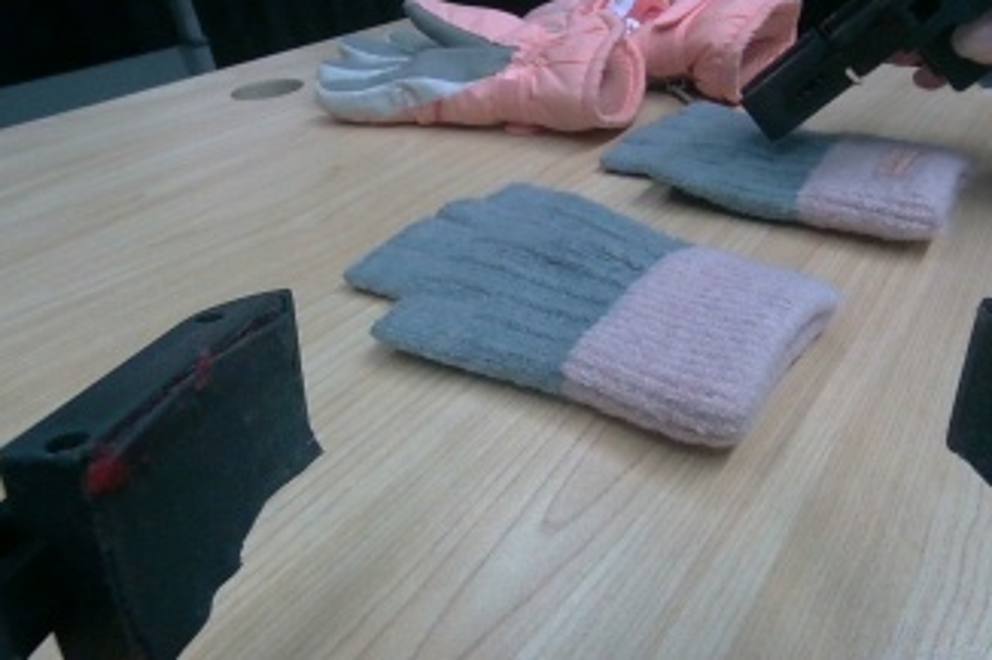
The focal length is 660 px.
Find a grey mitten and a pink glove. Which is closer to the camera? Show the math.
Grey mitten: pixel (862, 184), depth ≈ 26.5 cm
Pink glove: pixel (710, 34), depth ≈ 37.0 cm
Comparison: 26.5 < 37.0
Closer to the camera: grey mitten
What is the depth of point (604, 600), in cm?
14.0
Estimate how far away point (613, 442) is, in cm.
17.6
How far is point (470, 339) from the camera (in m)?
0.198
